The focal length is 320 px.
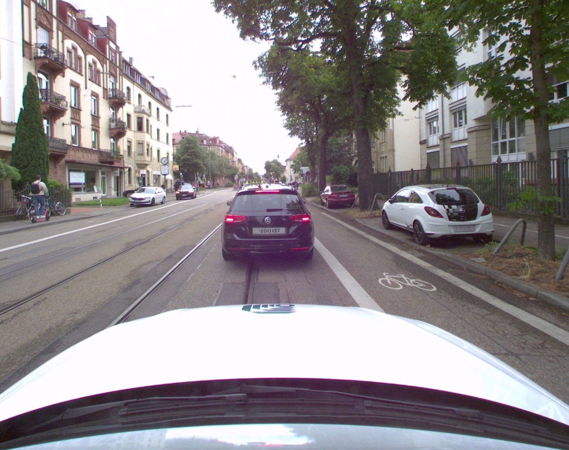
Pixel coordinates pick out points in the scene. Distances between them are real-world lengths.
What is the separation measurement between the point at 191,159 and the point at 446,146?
59.6 meters

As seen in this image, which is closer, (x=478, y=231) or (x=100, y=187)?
(x=478, y=231)

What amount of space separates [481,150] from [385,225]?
1604cm

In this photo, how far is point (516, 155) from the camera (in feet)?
65.8

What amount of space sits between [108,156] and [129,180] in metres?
6.70

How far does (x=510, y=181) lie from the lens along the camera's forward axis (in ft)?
59.9

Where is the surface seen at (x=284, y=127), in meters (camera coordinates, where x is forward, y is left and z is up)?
(35.60, 0.10, 10.99)

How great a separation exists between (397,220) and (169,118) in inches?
2168

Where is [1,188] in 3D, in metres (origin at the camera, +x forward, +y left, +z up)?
(20.78, 19.42, 2.44)

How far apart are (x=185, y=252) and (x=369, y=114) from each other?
11.8m

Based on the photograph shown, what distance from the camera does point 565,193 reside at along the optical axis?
10.00 m

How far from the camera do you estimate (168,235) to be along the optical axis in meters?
9.66

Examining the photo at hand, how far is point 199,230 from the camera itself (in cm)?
1056

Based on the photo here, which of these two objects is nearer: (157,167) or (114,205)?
(114,205)

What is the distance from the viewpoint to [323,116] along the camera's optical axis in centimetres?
2376

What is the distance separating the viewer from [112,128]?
35233mm

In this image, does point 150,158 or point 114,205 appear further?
point 150,158

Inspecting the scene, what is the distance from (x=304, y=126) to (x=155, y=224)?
2525 cm

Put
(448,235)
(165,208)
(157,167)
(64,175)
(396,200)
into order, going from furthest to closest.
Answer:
(157,167) > (64,175) > (165,208) > (396,200) > (448,235)

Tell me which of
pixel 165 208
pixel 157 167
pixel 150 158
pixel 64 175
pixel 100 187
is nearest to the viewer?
pixel 165 208

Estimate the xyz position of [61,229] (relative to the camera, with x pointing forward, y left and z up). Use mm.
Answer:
(11608, 8325, -167)

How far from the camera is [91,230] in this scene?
10965 mm

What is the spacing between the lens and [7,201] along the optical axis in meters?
20.7
